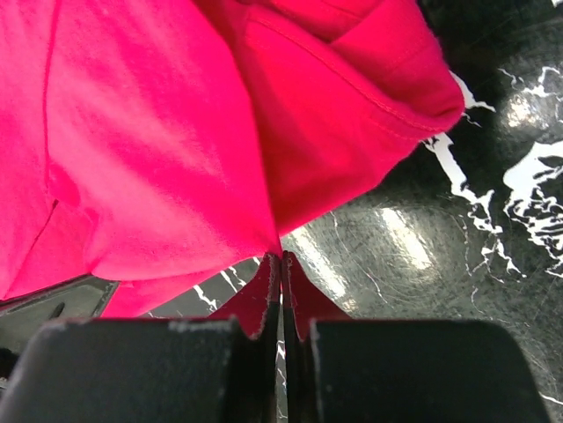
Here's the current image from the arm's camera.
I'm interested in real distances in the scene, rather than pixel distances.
Please determine how far apart the point at <69, 87> and the point at <368, 214> are.
0.178 meters
the depth at the point at <456, 49>?
0.118 meters
Camera-to-point at <483, 132> range?
0.126 meters
How much larger is the depth of the point at <69, 87> than that of the point at <250, 290>?
0.091 meters
Is the point at <368, 214> less than 0.078 meters from the camera?
no
Find out if the point at <139, 196> is farther than 0.3 meters from the camera
no
Work out how far the point at <274, 39> is from the camera's viewpoint.
0.132 meters
